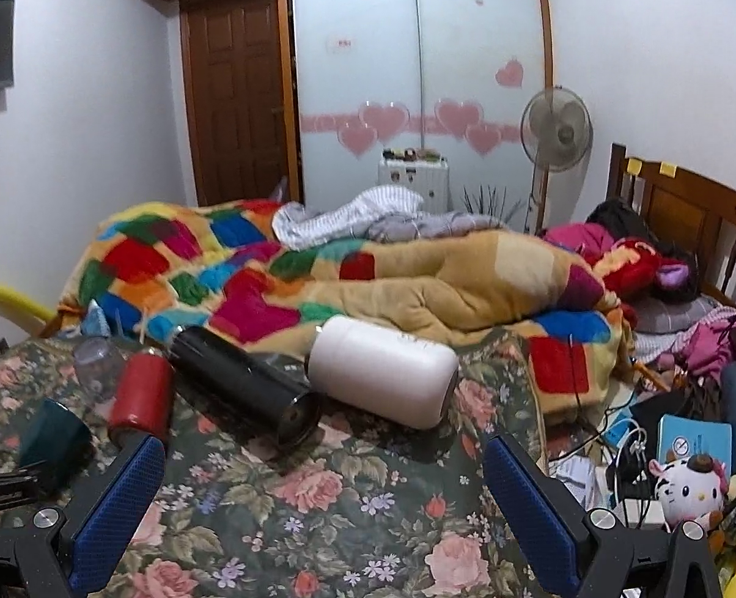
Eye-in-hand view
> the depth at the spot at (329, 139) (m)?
2.059 m
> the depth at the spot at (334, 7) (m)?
1.676 m
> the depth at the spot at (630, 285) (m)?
0.813 m
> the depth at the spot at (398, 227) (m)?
0.887 m
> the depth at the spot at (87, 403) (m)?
0.368 m
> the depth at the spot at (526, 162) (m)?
2.071 m
